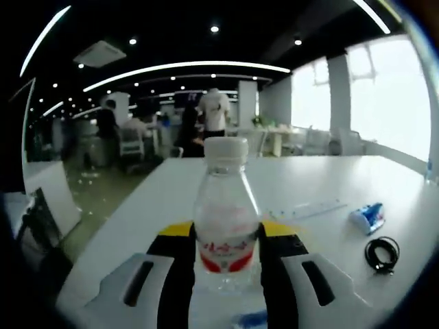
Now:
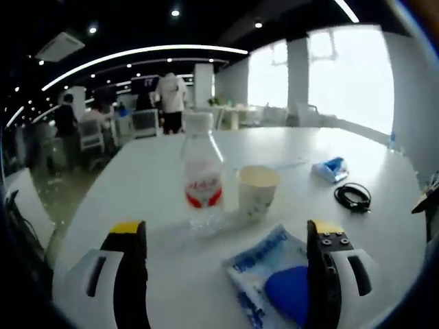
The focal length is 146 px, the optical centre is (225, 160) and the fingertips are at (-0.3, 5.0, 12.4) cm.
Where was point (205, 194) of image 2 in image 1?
[226, 258]
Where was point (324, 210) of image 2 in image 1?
[351, 270]
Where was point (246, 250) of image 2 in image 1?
[256, 312]
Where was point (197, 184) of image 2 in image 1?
[215, 246]
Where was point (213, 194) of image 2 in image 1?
[238, 259]
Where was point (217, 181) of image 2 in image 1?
[247, 244]
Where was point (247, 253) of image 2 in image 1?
[256, 315]
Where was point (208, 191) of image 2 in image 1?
[231, 256]
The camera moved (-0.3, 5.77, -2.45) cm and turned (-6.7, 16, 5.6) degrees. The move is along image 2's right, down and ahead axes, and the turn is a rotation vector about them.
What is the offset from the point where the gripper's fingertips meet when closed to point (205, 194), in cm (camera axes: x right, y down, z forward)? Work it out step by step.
Same point in image 1: (226, 258)
Lens distortion: too large to triangulate
Depth ≈ 16.6 cm
Right of the camera = (x − centre x) × depth / focal length = (205 − 225) × 16.6 / 146 = -2.3 cm
Down from the camera = (y − centre y) × depth / focal length = (194 − 160) × 16.6 / 146 = 3.9 cm
From the fingertips = (right, down, depth) − fingertips = (-2.3, 3.9, 16.6) − (-0.3, 5.0, 12.4) = (-2.0, -1.1, 4.2) cm
Would closing now pinch that exact spot? no
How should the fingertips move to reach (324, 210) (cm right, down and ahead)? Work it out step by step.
Same point in image 1: (351, 270)
Lens distortion: too large to triangulate
Depth ≈ 23.4 cm
Right of the camera ≈ 20.4 cm
Down from the camera ≈ 10.2 cm
From the fingertips = (right, down, depth) − fingertips = (20.4, 10.2, 23.4) − (-0.3, 5.0, 12.4) = (20.7, 5.2, 11.0) cm
Would closing now pinch that exact spot? no
